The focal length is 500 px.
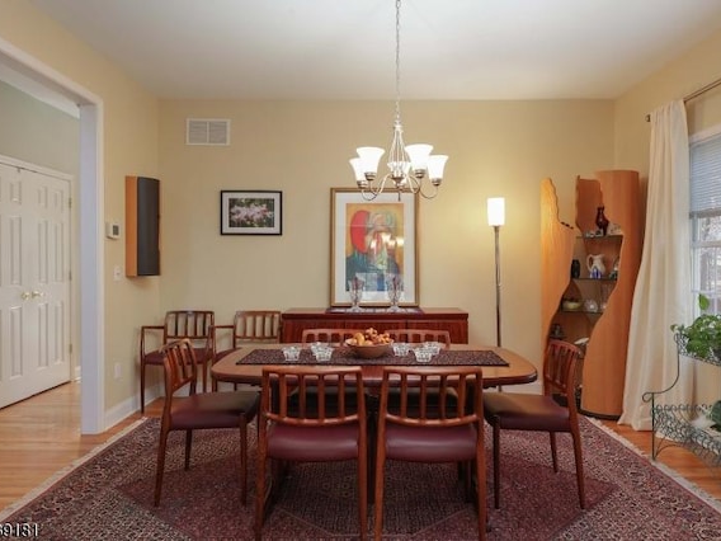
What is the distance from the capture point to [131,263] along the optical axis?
4.11 meters

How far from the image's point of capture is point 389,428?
2261mm

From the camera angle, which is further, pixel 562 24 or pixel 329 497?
pixel 562 24

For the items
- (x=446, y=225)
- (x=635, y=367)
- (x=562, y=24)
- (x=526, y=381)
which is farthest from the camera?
(x=446, y=225)

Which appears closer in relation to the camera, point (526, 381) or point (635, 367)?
point (526, 381)

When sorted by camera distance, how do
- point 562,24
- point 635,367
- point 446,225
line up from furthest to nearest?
point 446,225 → point 635,367 → point 562,24

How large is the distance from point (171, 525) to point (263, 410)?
0.74m

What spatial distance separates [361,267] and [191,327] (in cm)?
162

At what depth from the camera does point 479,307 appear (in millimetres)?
4564

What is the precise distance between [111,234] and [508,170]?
11.0ft

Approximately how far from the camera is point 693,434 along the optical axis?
9.25ft

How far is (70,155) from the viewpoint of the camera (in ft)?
16.9

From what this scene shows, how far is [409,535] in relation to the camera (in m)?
2.25

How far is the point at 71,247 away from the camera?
519 cm

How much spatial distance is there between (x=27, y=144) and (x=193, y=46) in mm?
2108

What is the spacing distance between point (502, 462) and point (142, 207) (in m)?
3.38

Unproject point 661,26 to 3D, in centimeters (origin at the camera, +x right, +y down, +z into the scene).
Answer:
(190, -154, 312)

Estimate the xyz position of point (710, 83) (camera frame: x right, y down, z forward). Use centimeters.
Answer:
(230, -123, 324)

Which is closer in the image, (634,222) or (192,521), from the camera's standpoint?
(192,521)

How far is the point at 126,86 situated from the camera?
4131 mm

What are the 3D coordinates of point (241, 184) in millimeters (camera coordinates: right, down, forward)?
(-1084, -784, 4640)

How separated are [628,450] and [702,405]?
575 mm

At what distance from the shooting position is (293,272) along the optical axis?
4.63 meters
